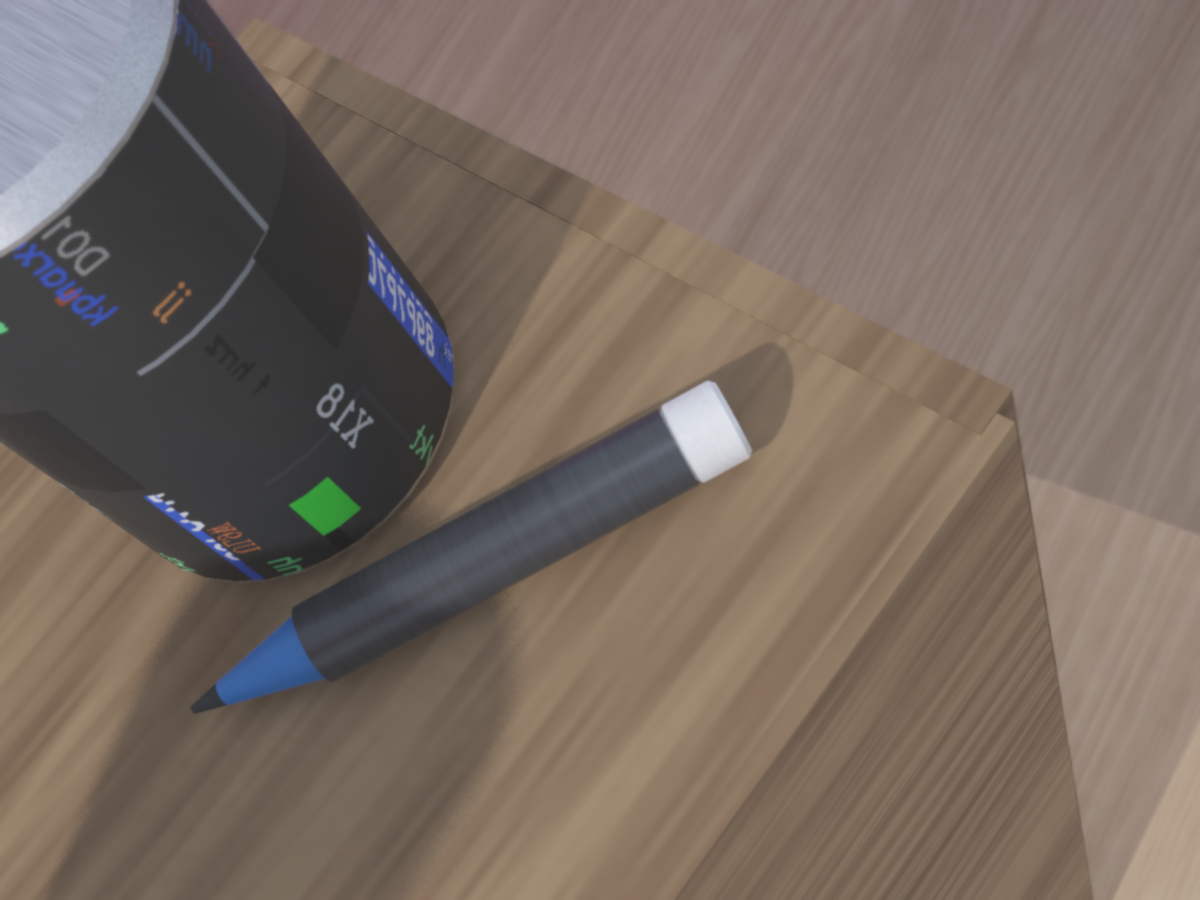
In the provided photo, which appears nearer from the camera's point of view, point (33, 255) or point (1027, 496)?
point (33, 255)

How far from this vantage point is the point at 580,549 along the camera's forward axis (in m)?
0.277

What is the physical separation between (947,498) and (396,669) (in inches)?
4.03

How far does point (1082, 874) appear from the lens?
56.0 centimetres

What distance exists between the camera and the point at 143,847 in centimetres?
27.7

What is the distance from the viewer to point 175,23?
0.213 metres

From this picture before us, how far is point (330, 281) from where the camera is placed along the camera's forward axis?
0.825 ft

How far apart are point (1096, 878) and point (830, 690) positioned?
1.592ft

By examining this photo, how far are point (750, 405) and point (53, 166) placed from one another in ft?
0.425

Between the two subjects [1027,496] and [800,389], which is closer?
[800,389]

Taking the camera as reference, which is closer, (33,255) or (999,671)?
(33,255)

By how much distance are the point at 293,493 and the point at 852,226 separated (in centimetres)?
162.2

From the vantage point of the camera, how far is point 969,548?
276mm

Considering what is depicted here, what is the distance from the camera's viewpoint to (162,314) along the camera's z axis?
0.224 meters

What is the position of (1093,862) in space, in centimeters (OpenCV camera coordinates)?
(21.9, 18.3, 68.2)

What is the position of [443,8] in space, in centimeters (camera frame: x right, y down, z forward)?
(-22.5, -63.6, 221.0)

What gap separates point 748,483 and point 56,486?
14.9 cm

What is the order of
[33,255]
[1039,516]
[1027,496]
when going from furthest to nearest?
[1039,516]
[1027,496]
[33,255]

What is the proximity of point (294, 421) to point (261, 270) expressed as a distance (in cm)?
3.1

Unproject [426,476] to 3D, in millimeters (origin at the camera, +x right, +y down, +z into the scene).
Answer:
(-33, 5, 294)

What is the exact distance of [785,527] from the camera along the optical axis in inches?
10.49

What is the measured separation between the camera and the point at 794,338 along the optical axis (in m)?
0.283

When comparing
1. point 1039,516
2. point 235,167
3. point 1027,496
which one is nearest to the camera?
point 235,167
